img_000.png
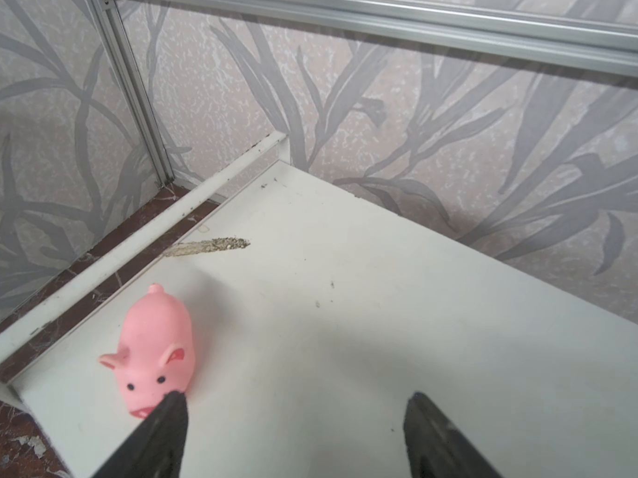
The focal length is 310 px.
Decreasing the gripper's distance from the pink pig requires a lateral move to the left.
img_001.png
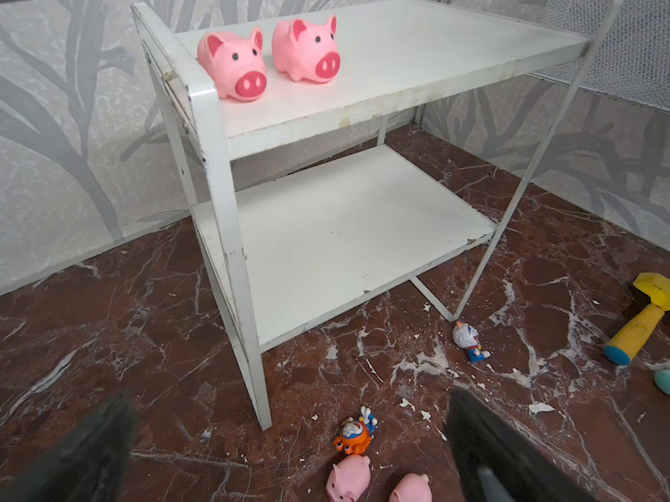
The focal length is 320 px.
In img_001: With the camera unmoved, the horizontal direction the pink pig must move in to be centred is right.
